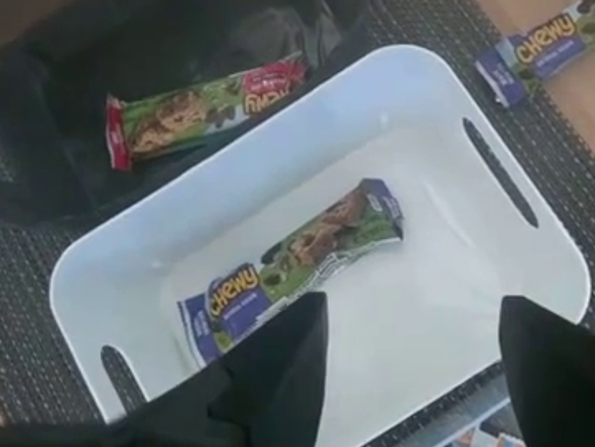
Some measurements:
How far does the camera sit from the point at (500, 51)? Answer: Depth: 11.2 inches.
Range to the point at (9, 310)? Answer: About 13.2 inches from the camera.
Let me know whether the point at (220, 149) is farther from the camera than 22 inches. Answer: Nope
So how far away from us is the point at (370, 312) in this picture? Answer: 11.2 inches, roughly.
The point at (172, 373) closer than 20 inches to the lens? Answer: Yep
